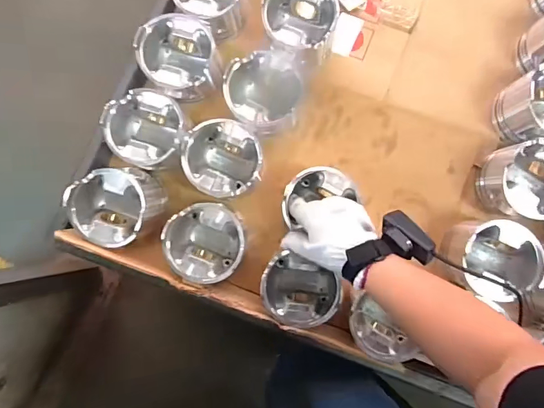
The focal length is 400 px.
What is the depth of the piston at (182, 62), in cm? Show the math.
Opposite edges: (177, 13), (177, 100)
True span ≈ 13.2 cm
Apparent span = 100 − 13 = 87 px
Distance from the camera = focal length × true span / apparent span = 400 × 13.2 / 87 = 60.7 cm
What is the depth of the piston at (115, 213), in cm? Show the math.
Opposite edges: (62, 205), (166, 205)
True span ≈ 15.7 cm
Apparent span = 166 − 62 = 104 px
Distance from the camera = focal length × true span / apparent span = 400 × 15.7 / 104 = 60.4 cm
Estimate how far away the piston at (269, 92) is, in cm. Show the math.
Opposite edges: (263, 50), (263, 134)
True span ≈ 12.8 cm
Apparent span = 134 − 50 = 84 px
Distance from the camera = focal length × true span / apparent span = 400 × 12.8 / 84 = 61.0 cm
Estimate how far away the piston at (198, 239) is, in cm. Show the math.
Opposite edges: (161, 244), (246, 244)
True span ≈ 12.6 cm
Apparent span = 246 − 161 = 85 px
Distance from the camera = focal length × true span / apparent span = 400 × 12.6 / 85 = 59.3 cm
